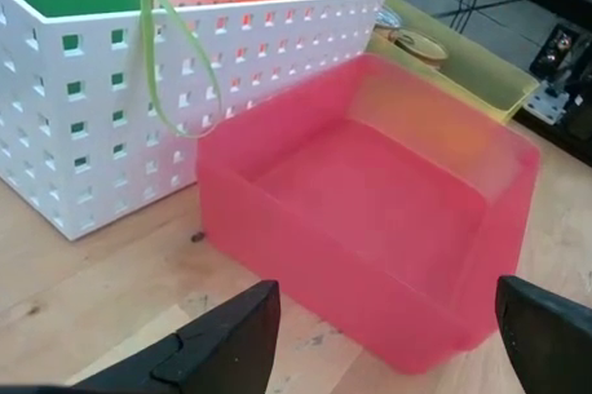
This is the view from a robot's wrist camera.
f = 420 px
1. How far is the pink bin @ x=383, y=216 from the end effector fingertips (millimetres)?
229
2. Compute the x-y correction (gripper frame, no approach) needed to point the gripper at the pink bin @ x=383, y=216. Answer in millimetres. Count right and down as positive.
(18, 57)
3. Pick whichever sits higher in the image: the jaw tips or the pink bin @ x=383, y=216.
the pink bin @ x=383, y=216
